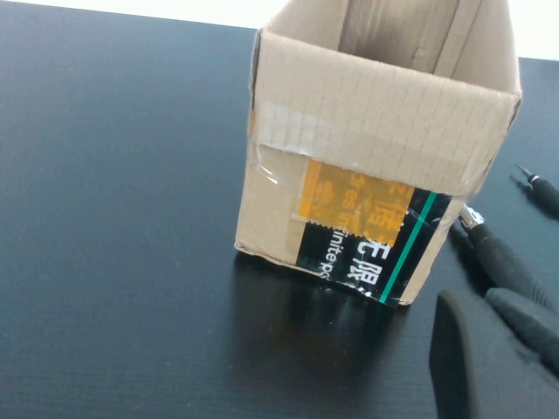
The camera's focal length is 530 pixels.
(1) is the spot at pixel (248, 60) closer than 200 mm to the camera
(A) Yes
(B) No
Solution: B
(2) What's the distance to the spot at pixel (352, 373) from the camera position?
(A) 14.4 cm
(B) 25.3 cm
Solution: B
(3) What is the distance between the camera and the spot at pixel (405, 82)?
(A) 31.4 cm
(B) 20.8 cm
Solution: B
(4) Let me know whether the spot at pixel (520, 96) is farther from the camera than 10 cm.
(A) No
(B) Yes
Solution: B
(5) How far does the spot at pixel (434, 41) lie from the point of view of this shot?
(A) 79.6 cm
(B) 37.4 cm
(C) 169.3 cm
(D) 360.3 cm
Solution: B
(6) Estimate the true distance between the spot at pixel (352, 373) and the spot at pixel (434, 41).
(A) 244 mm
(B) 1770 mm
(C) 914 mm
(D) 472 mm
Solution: A
